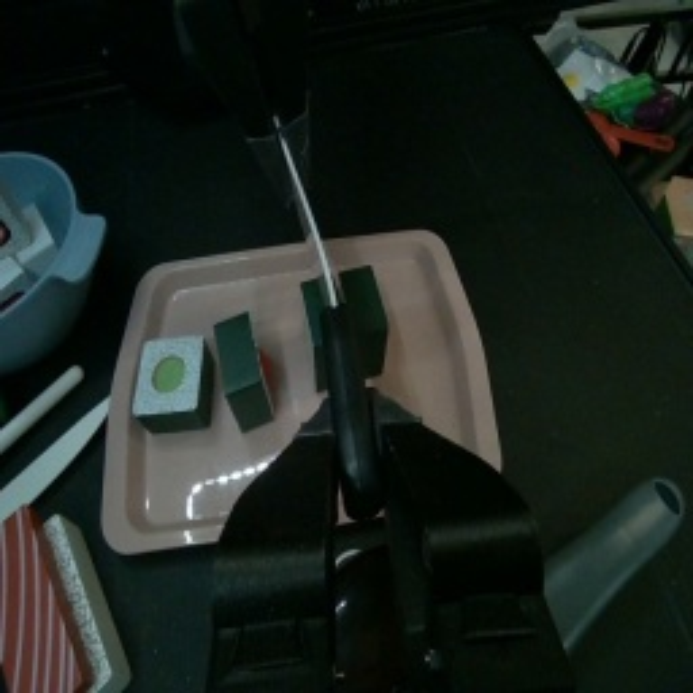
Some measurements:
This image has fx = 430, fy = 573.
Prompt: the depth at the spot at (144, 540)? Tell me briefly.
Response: I'd say 0.208 m.

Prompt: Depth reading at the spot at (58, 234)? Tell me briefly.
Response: The depth is 0.280 m.

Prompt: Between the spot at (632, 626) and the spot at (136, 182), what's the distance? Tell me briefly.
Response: That's roughly 0.388 m.

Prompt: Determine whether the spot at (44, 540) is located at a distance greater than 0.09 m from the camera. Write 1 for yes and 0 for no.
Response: 1

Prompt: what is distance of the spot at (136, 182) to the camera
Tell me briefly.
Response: Estimated at 0.336 m.

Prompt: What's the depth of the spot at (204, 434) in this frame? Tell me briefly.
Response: Maybe 0.242 m.

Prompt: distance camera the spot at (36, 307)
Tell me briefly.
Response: The depth is 0.231 m.

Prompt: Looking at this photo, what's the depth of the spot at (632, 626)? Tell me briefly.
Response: Close to 0.201 m.

